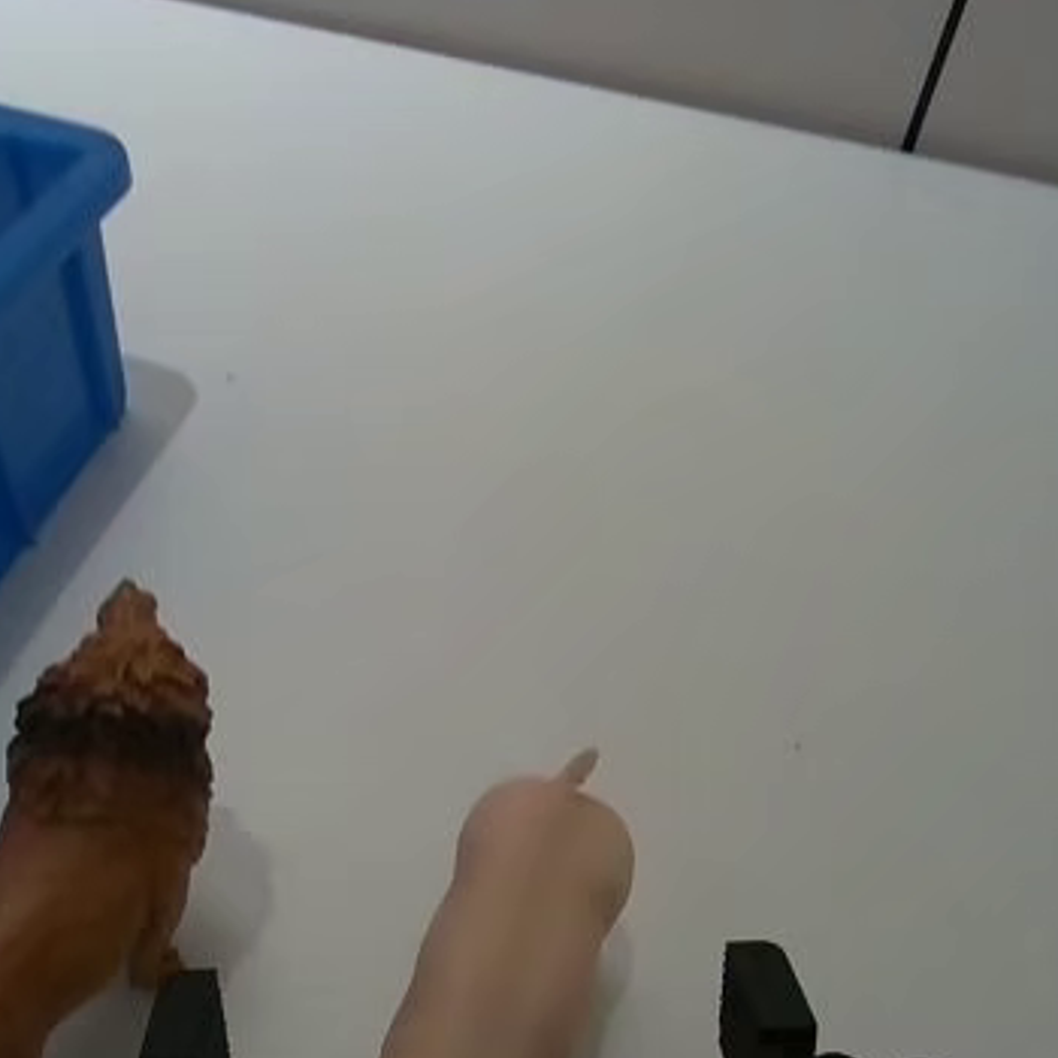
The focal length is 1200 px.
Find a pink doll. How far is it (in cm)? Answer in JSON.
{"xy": [524, 869], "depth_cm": 19.9}
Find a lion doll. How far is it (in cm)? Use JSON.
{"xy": [64, 869], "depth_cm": 17.7}
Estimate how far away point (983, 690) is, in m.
0.276
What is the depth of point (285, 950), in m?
0.228
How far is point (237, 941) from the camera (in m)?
0.229
